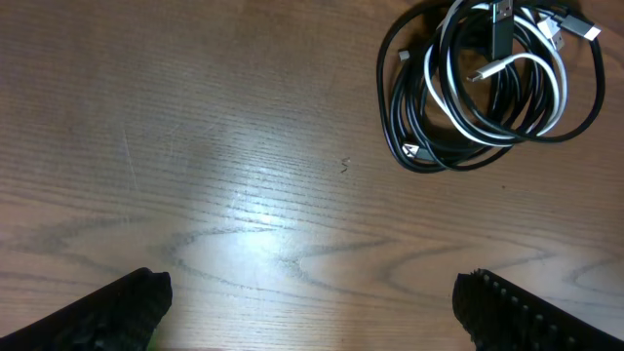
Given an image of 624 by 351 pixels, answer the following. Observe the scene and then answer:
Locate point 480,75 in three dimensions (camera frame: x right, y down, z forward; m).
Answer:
(0.115, -0.070, 0.219)

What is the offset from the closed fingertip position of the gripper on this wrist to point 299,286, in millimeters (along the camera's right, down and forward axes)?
(-13, 76, 219)

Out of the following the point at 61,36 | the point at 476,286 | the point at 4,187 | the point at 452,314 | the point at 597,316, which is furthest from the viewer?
the point at 597,316

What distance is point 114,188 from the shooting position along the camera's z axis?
24.3cm

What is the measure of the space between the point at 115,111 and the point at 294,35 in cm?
13.5

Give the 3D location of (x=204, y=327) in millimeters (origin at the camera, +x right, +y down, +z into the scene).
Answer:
(-113, 155, 323)

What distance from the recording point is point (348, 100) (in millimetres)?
237

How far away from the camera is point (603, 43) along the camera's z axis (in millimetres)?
244

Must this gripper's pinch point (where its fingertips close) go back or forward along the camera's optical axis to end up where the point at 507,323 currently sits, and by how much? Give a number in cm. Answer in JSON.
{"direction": "back", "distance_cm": 1.7}

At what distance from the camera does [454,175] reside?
28.0 cm

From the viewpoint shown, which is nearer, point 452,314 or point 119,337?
point 119,337

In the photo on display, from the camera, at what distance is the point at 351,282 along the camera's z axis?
0.322 metres

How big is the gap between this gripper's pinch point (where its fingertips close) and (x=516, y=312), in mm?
53

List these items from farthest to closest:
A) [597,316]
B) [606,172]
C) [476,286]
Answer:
[597,316], [606,172], [476,286]

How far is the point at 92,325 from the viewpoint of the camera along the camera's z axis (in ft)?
0.224

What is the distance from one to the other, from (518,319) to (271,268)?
0.248 meters

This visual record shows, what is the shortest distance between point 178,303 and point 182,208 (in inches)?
4.31

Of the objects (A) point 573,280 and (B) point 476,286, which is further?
(A) point 573,280

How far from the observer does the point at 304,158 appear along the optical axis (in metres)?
0.253

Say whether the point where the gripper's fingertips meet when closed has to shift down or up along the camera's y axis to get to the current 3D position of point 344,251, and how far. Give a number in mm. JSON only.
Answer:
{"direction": "down", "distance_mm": 38}

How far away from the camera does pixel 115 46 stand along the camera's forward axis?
0.201 m

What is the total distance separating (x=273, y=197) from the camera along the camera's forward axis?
265mm

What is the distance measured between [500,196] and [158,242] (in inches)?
12.34

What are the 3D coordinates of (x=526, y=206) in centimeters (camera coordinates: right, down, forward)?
(20.7, 3.0, 30.7)

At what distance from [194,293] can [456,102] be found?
0.280m

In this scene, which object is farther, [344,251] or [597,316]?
[597,316]

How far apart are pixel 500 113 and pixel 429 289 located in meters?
0.197
